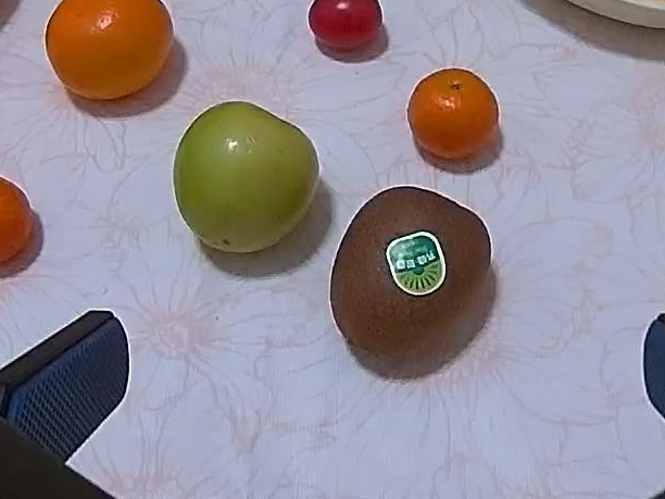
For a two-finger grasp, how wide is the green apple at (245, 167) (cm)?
5.4cm
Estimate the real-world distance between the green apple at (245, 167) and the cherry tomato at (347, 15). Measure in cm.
10.9cm
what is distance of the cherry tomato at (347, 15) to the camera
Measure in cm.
36.7cm
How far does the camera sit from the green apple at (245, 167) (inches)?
11.3in
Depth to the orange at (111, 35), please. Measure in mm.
340mm
